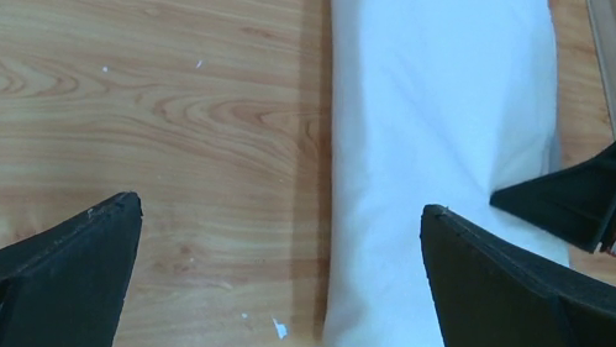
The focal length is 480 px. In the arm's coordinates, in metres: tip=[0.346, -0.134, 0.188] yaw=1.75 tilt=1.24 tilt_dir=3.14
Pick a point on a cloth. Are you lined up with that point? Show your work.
Cloth: at (447, 66)
Where the gripper would land if lowered vertically: (153, 256)
Offset right in the picture ~ 0.201 m
Offset up in the picture ~ 0.155 m
Picture right, in the arm's axes = (cos(yaw), sin(yaw)) = (cos(1.75), sin(1.75)) = (-0.178, 0.984)
Picture up, in the arm's axes = (-sin(yaw), cos(yaw)) = (-0.984, -0.178)
Move = offset right * picture right + offset up * picture up = 0.201 * (-0.178, 0.984) + 0.155 * (-0.984, -0.178) = (-0.188, 0.170) m
Goal = tip + move = (0.346, -0.134) + (-0.188, 0.170) = (0.158, 0.036) m
Distance to move = sqrt((-0.188)**2 + 0.170**2) = 0.253 m
Lined up (within 0.02 m)? 0.253 >= 0.02, so no
